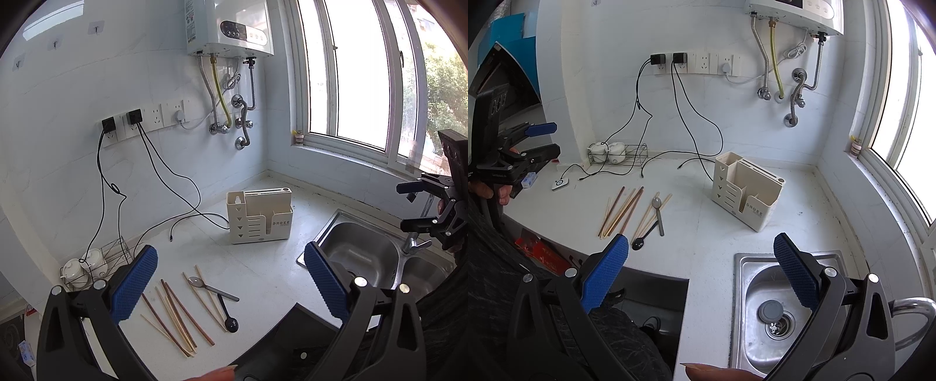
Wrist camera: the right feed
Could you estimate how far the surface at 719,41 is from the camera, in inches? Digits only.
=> 20.3
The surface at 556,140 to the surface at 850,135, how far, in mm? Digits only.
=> 1351
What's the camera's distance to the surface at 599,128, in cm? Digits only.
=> 80.0
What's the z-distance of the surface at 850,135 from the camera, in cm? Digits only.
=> 51.9
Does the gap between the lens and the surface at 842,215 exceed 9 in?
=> yes
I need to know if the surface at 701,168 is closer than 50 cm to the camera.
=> no
